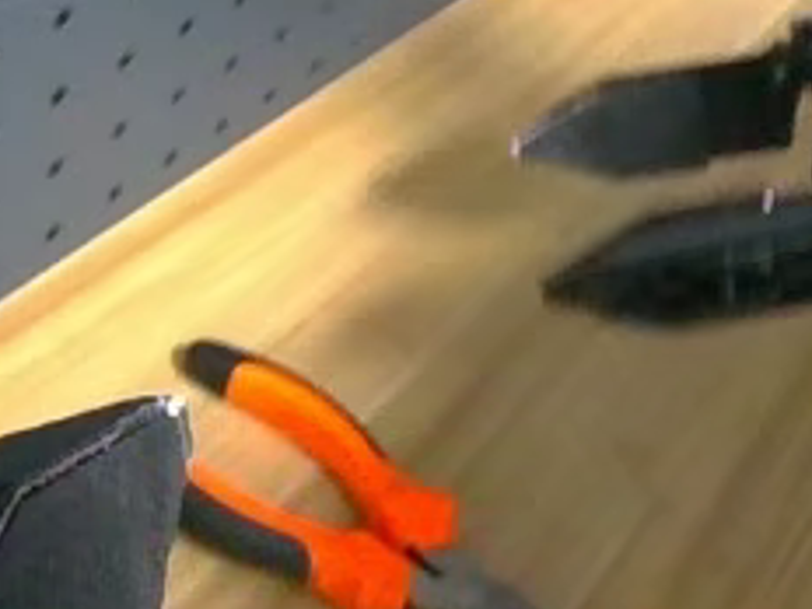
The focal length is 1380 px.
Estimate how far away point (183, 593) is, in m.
0.339
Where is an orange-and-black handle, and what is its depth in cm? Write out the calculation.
Position in the image: (400, 509)
Opposite edges: (202, 340), (448, 543)
Size in pixels = √((448 - 202)² + (543 - 340)²) = 319 px
Physical size ≈ 9.0 cm
Depth = focal length · physical size / size in pixels = 1380 · 9.0 / 319 = 38.9 cm
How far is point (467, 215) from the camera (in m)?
0.461
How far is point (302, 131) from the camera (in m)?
0.469
